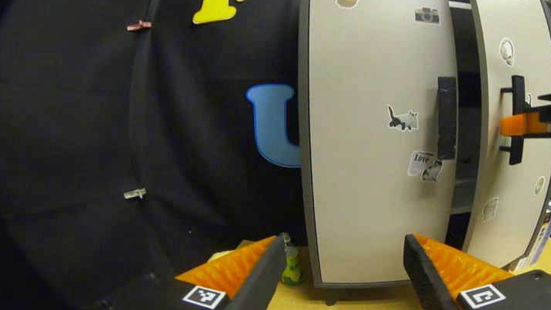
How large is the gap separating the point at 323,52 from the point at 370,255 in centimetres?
45.1

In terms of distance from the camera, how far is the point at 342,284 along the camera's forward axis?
482mm

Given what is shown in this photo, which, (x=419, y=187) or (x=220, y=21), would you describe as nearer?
(x=419, y=187)

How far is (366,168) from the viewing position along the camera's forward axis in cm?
39.4

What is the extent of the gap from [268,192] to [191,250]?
1.788 ft

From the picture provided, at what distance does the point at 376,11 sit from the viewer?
32.0 centimetres

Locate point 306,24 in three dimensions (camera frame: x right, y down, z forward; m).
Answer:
(0.041, -0.250, 0.361)

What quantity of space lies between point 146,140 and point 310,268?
81.9cm

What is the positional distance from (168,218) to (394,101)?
1.035 meters

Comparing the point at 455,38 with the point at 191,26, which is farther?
the point at 191,26

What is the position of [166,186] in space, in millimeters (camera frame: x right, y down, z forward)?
(-468, 159, 969)

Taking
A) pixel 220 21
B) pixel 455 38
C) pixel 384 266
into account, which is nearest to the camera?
pixel 455 38

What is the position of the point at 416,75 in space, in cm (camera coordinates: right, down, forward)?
(22.3, -14.4, 32.8)

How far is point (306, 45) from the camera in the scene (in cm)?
37.0

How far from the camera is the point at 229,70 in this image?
32.08 inches

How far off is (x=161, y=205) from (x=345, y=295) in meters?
0.810

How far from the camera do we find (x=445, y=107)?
29.7 centimetres

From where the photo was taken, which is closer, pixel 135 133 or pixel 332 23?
pixel 332 23

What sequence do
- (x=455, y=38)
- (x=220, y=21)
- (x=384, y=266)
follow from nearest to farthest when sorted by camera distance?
1. (x=455, y=38)
2. (x=384, y=266)
3. (x=220, y=21)

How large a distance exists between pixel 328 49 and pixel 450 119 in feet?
0.776

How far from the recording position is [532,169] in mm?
267

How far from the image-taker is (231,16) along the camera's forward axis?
0.767m

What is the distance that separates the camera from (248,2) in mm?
741
